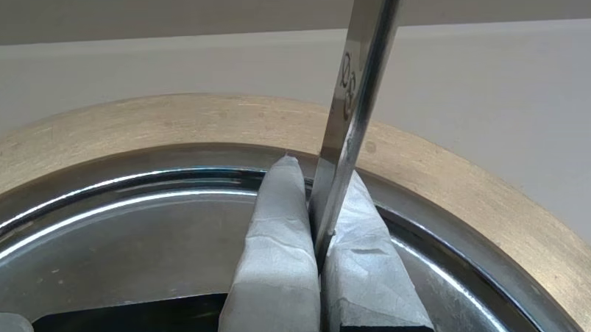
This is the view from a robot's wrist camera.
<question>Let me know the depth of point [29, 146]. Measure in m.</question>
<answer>Roughly 0.143 m.</answer>
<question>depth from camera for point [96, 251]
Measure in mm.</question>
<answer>Somewhere near 132 mm.</answer>
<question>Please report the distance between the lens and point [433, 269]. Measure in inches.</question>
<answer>It's 5.6 in away.</answer>
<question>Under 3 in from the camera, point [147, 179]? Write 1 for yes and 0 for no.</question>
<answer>0</answer>
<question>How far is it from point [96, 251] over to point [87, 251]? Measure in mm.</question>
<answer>I'd say 3 mm.</answer>
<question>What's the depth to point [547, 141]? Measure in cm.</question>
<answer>Around 18.7 cm.</answer>
